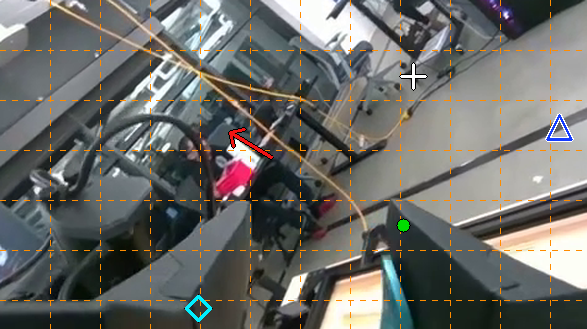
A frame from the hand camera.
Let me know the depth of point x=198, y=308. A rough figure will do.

6 centimeters.

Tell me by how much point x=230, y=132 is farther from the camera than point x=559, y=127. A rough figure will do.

137 centimeters.

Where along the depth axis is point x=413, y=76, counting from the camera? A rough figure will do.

379 centimeters.

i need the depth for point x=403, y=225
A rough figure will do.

9 centimeters.

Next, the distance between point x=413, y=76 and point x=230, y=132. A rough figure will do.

183 centimeters.

